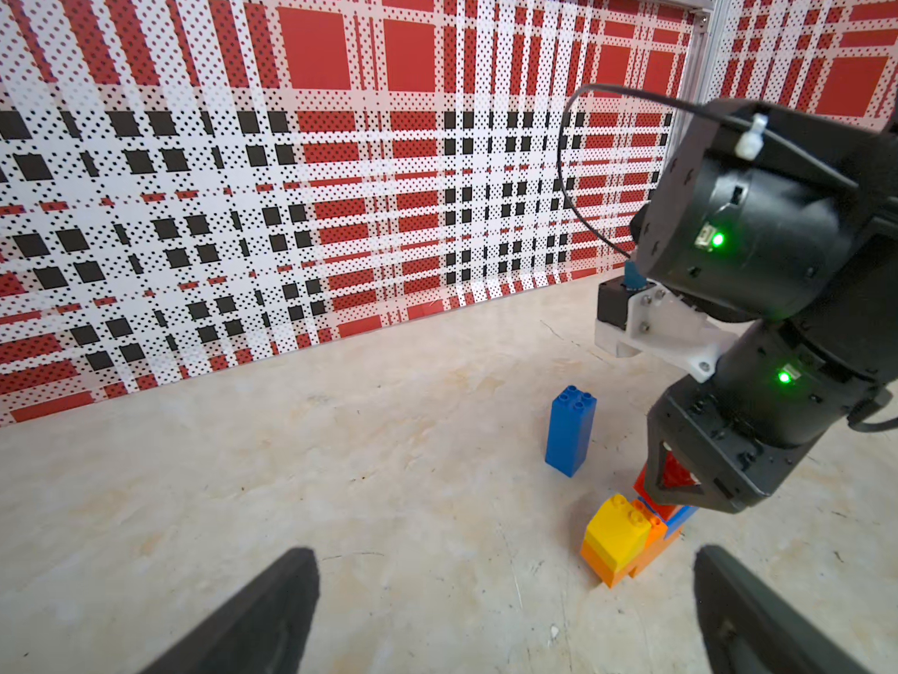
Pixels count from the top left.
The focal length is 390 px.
sideways offset of the tall blue lego brick near (575, 405) from fingertips (inches) ... right: 2.7
the yellow brick near (618, 529) depth along approach from the gripper tips (inches) ... 5.2
sideways offset of the yellow brick near (618, 529) from fingertips (inches) ... right: 3.3
